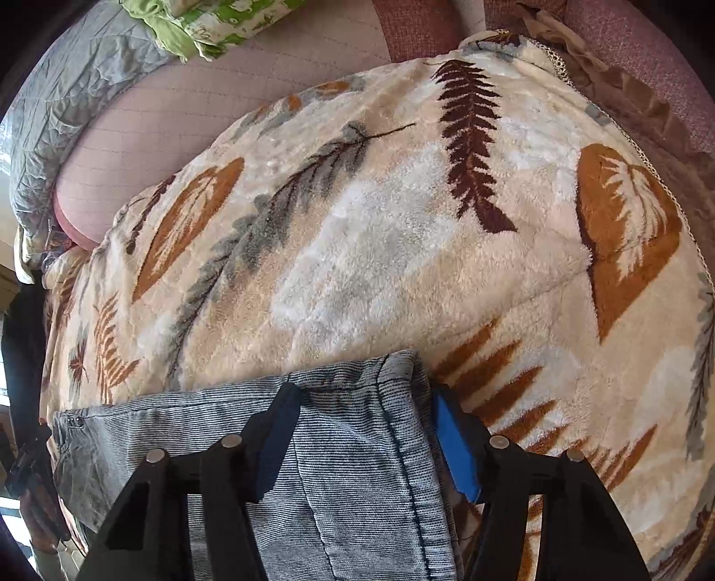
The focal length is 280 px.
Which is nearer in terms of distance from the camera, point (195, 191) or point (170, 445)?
point (170, 445)

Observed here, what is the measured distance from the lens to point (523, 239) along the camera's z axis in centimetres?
12.1

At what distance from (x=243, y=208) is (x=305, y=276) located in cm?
9.2

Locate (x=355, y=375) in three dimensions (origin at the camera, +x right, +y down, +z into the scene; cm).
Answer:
(-0.3, 2.6, 11.8)

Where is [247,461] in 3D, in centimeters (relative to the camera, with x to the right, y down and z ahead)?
(-3.3, 4.2, 6.6)

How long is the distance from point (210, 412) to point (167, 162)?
1.191ft

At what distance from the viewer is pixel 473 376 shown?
4.53 inches

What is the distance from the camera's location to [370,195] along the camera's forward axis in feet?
0.500

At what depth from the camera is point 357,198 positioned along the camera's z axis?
15.4 centimetres

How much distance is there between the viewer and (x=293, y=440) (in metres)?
0.122

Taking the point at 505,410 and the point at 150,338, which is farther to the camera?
the point at 150,338

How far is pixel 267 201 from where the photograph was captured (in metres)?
0.178

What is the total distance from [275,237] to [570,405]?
0.621 ft

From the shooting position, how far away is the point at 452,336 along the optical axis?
12.2cm

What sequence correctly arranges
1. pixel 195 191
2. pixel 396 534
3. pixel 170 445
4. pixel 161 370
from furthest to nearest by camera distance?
1. pixel 195 191
2. pixel 161 370
3. pixel 170 445
4. pixel 396 534

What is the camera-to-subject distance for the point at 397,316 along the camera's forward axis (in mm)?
131

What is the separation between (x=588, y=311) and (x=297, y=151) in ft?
0.748

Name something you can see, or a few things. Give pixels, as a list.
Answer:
- green cloth (209, 22)
